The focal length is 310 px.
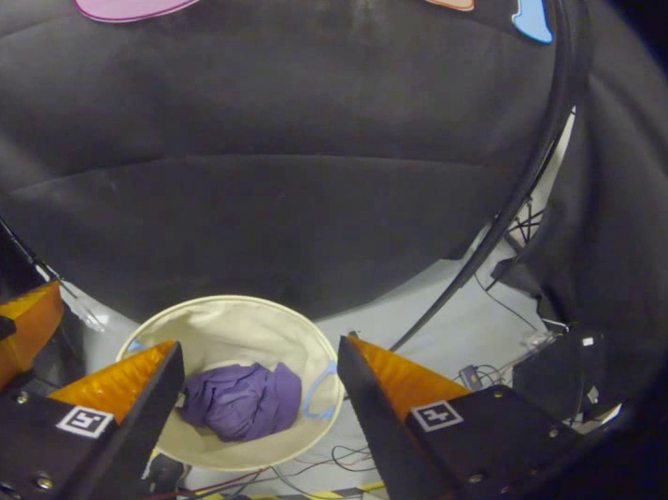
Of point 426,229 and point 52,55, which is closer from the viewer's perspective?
point 52,55

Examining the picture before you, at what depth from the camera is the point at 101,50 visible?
0.799 ft

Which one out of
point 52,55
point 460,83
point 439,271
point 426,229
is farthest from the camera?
point 439,271

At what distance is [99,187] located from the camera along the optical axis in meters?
0.400

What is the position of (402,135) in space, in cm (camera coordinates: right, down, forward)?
(14.0, -23.6, 51.9)

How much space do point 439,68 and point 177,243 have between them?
64.8cm

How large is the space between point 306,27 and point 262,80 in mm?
123

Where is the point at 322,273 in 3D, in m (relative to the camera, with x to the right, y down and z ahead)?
(-0.027, 0.069, 0.760)

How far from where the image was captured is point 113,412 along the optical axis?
0.225ft

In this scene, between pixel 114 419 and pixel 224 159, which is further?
pixel 224 159

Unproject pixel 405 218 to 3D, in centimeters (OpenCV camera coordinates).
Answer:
(17.1, -8.0, 69.5)

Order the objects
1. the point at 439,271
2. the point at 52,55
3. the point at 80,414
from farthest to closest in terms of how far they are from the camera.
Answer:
the point at 439,271
the point at 52,55
the point at 80,414

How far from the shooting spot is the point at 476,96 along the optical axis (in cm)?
49.7

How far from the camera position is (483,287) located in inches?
50.03

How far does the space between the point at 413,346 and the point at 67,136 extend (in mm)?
1219

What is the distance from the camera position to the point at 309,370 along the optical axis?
499mm

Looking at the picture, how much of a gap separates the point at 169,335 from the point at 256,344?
0.547 feet

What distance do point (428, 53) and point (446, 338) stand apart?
3.488ft

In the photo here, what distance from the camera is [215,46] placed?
1.018ft

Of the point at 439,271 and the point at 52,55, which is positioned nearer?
the point at 52,55

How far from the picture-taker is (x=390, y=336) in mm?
1047

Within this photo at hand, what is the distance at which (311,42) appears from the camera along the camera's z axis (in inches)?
13.73

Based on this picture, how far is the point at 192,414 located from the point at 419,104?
84.2 centimetres
